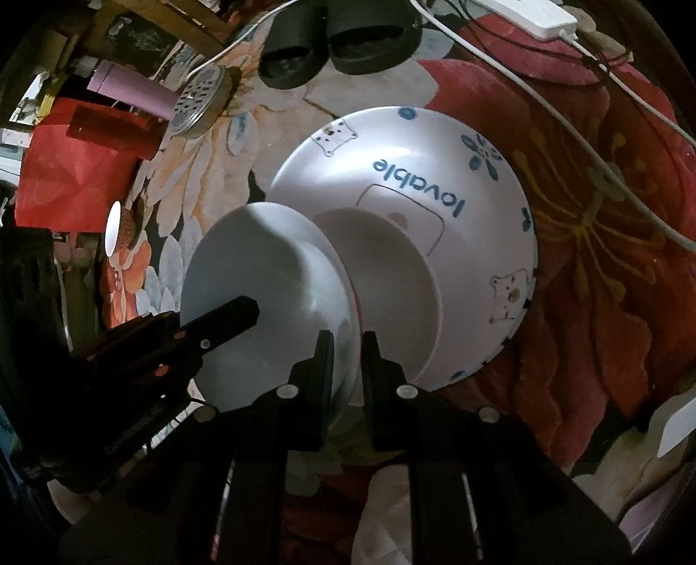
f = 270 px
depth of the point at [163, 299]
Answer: Close to 35 centimetres.
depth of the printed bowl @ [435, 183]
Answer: Close to 16 centimetres.
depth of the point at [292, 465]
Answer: Close to 24 centimetres.
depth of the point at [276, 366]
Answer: Close to 15 centimetres.
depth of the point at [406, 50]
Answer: Close to 20 centimetres.
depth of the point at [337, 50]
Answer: Close to 21 centimetres.
